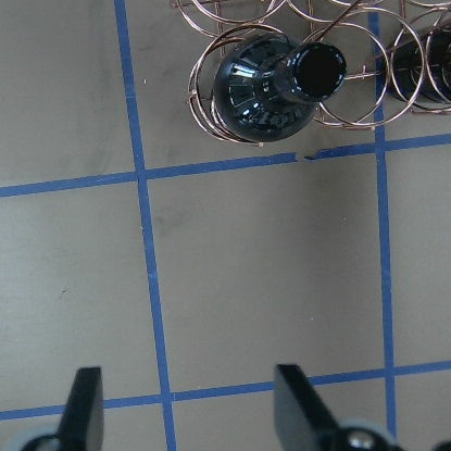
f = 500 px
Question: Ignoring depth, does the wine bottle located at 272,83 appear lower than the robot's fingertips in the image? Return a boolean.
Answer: False.

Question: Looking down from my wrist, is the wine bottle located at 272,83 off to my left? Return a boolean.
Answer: false

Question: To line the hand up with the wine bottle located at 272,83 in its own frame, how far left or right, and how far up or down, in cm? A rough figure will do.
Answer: It's 6 cm right and 12 cm up.

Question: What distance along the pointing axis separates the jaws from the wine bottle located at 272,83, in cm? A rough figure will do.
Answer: 14 cm from the fingertips.

